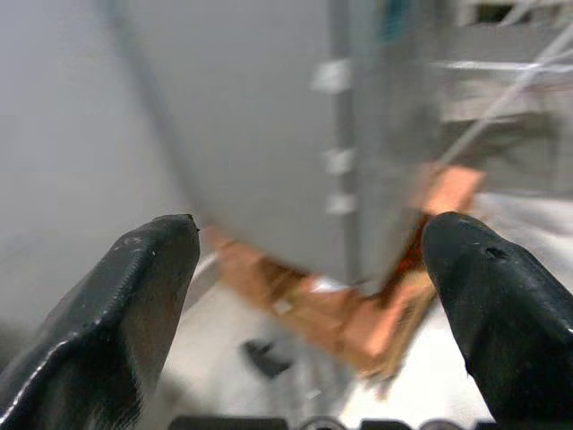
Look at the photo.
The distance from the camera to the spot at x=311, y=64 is 44.0 cm.
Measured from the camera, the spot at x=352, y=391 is 79.8 cm away.
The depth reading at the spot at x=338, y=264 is 69.9 cm.
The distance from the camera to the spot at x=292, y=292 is 83.8 cm.
